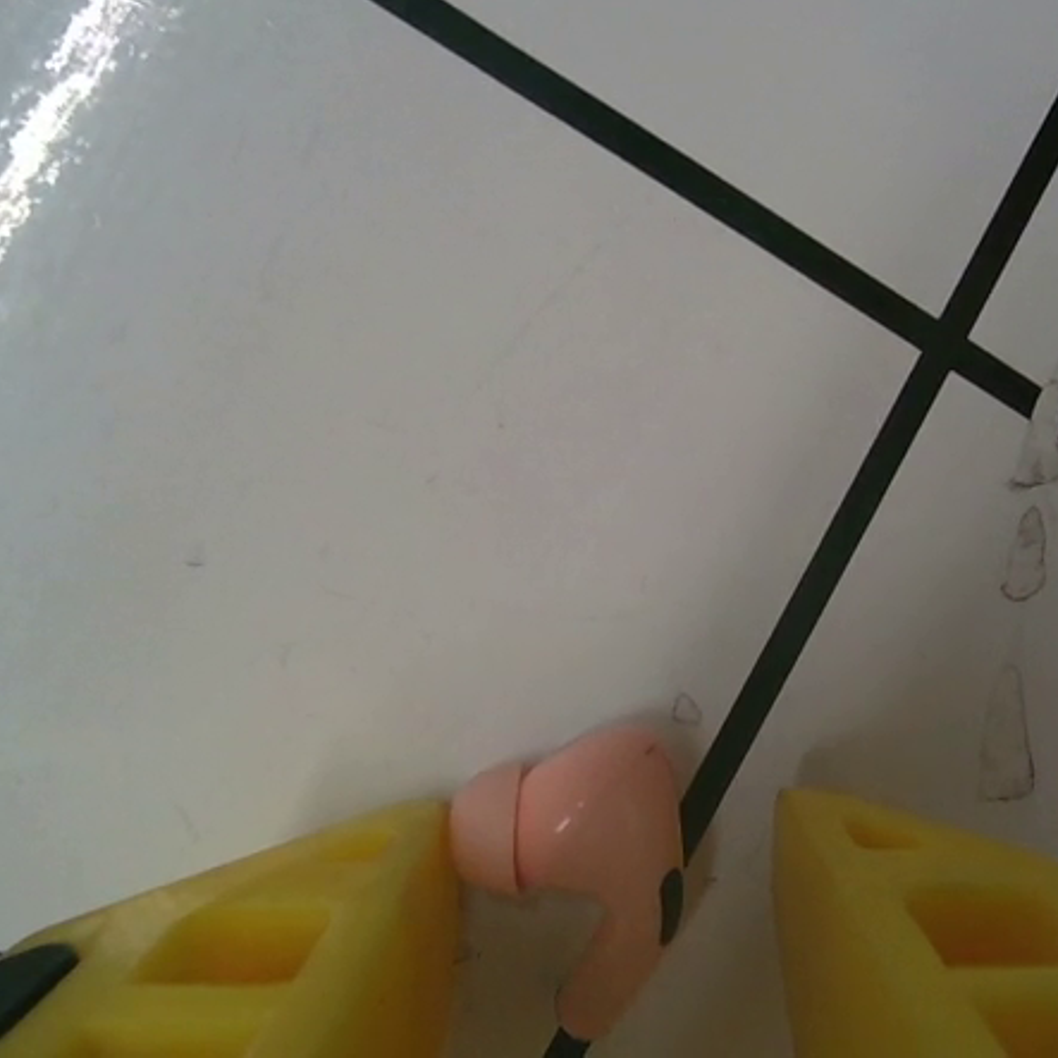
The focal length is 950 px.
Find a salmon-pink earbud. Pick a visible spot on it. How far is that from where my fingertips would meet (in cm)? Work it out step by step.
Where the fingertips would meet: at (612, 843), depth ≈ 9.3 cm
Salmon-pink earbud: at (583, 820), depth ≈ 8.7 cm
Forward = object depth − fingertip depth = 8.7 − 9.3 = -0.6 cm
Right of the fingertips ≈ -0.3 cm
Down from the fingertips ≈ -0.4 cm
Straight-line distance = √(forward² + right² + down²) = √((-0.6)² + (-0.3)² + (-0.4)²) = 0.8 cm
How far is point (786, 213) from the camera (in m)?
0.098
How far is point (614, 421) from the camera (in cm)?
9.6
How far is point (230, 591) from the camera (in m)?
0.090
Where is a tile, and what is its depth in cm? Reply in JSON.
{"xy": [865, 68], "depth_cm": 9.9}
